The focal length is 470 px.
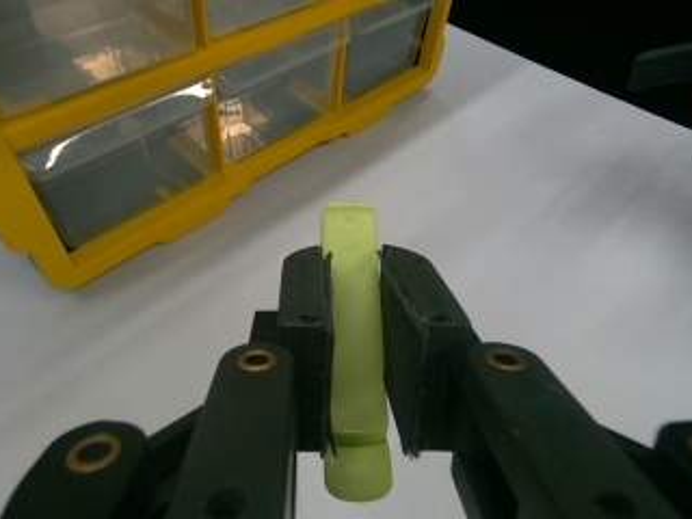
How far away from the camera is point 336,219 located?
0.098 meters

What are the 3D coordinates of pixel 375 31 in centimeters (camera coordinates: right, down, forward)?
(2.3, -18.7, 38.7)

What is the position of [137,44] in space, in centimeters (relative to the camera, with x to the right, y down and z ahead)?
(-11.0, -11.3, 23.6)

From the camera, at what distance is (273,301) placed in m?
0.305

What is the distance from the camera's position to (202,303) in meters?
0.299

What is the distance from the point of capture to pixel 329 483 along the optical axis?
3.01 inches

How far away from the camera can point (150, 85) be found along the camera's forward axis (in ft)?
0.808

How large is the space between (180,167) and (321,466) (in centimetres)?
20.7

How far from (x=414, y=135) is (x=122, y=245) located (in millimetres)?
271

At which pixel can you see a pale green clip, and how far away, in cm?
(355, 334), 8.8 cm

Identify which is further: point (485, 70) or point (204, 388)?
point (485, 70)

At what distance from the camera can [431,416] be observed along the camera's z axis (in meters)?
0.077

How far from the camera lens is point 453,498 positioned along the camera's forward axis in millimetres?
243

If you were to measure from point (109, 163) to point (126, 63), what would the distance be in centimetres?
5.9

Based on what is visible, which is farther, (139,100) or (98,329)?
(98,329)

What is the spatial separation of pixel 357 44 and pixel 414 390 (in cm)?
36.0

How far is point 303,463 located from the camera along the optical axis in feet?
0.799

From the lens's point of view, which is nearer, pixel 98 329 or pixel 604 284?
pixel 98 329
